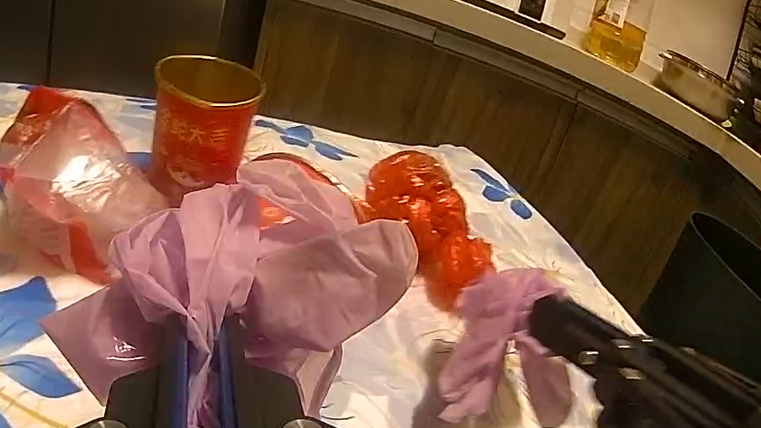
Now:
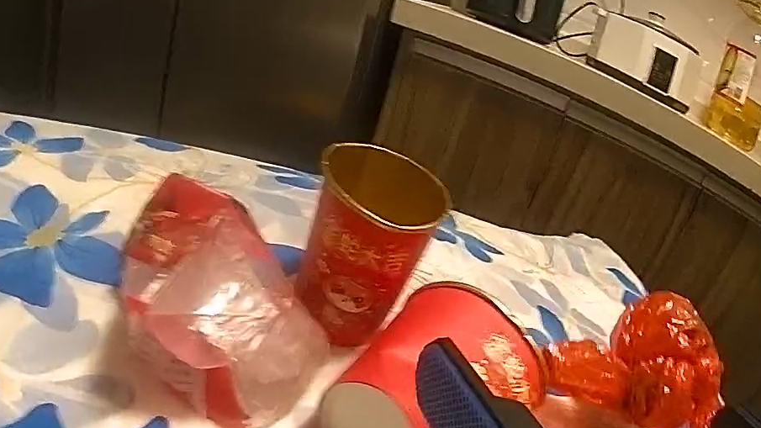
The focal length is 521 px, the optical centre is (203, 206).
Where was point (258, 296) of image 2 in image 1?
[103, 166]
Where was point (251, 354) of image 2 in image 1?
[100, 208]
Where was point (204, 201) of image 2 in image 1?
[59, 101]
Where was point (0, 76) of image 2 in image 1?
out of view
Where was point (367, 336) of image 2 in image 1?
hidden
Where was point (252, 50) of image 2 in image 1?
[128, 8]
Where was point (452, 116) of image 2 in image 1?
[323, 53]
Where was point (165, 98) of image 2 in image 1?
[51, 61]
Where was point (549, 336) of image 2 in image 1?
hidden
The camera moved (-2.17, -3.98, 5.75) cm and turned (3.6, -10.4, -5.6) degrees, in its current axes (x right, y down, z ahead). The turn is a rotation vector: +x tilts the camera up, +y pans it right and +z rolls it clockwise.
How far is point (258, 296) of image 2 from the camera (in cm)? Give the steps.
Match in image 1: (103, 166)
Lens distortion: small
Corrected for the turn = (103, 166) rotated by (-3.6, 10.4, 5.6) degrees = (201, 194)
Disparity in y = 194 − 296 = -102 px
Pixels from centre = 194 − 206 = -12 px
Depth = (focal length × move down − pixels from centre × move ahead) ÷ disparity = (521 × (-3.98) − (-12) × 5.75) ÷ (-102) = (-2073.58 − (-69)) ÷ (-102) = -2004.58 ÷ (-102) = 19.7 cm
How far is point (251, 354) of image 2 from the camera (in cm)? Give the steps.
Match in image 1: (100, 208)
Lens distortion: small
Corrected for the turn = (100, 208) rotated by (-3.6, 10.4, 5.6) degrees = (194, 235)
Disparity in y = 235 − 354 = -119 px
Pixels from centre = 235 − 206 = 29 px
Depth = (focal length × move down − pixels from centre × move ahead) ÷ disparity = (521 × (-3.98) − 29 × 5.75) ÷ (-119) = (-2073.58 − 166.75) ÷ (-119) = -2240.33 ÷ (-119) = 18.8 cm
